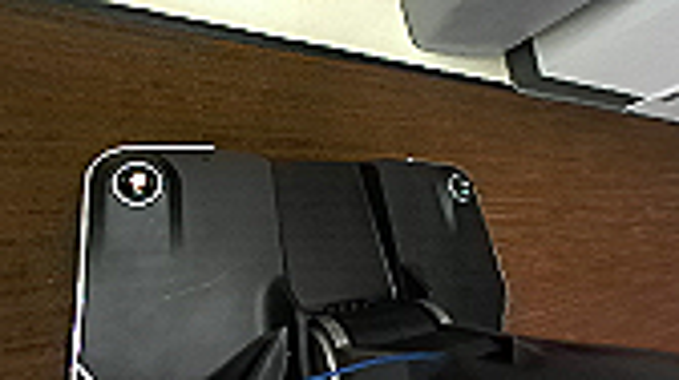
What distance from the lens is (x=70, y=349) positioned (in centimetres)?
40.2

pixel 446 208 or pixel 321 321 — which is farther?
pixel 446 208

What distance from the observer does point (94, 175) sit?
0.42 meters

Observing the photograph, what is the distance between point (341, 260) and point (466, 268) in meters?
0.23

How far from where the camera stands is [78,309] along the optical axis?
14.96 inches

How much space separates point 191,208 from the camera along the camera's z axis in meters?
0.47

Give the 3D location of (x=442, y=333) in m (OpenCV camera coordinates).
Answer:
(0.118, 0.166, 0.423)

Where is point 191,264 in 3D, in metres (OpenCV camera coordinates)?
(-0.180, 0.091, 0.446)

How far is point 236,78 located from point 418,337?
0.67 m

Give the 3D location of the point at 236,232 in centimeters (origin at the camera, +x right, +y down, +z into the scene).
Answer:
(-13.5, 5.6, 48.0)

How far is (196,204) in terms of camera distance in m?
0.47

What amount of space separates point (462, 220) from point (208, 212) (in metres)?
0.45

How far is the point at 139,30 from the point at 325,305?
0.70 m

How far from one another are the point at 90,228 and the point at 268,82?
1.716 feet

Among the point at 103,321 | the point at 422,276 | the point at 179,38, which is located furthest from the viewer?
the point at 179,38

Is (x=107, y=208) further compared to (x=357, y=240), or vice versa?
(x=357, y=240)

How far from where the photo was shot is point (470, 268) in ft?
2.12

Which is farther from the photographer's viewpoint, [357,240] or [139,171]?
[357,240]

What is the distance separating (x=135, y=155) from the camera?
17.68 inches

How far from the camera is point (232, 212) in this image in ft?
1.60

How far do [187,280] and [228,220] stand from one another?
0.291 feet

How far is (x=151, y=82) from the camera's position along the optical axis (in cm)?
74.3

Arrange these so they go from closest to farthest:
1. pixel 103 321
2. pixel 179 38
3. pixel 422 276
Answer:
pixel 103 321 < pixel 422 276 < pixel 179 38
